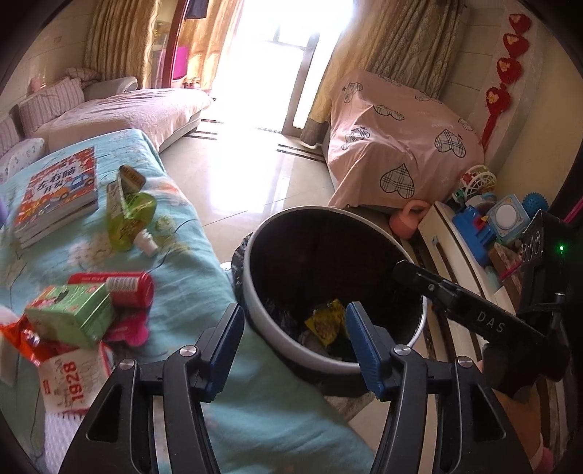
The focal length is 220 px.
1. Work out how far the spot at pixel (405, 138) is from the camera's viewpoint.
roughly 1018mm
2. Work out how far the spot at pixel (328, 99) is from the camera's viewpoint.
roughly 1513mm
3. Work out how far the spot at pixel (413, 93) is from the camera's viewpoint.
roughly 1182mm
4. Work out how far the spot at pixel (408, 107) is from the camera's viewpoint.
roughly 1097mm
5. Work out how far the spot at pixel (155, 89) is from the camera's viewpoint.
roughly 1211mm
